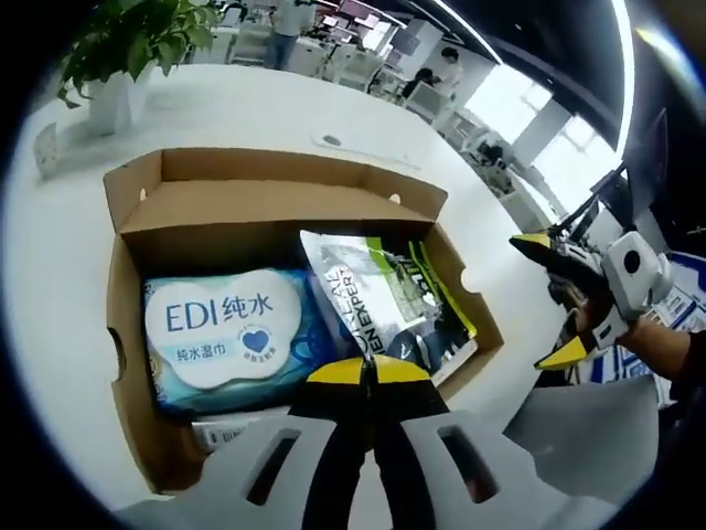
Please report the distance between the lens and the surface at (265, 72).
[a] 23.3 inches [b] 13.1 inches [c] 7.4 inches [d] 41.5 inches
[a]
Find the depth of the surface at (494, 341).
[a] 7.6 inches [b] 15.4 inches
[a]
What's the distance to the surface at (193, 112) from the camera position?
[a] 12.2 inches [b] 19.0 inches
[a]
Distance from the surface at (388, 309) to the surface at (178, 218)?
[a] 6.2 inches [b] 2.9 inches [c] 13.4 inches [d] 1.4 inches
[a]
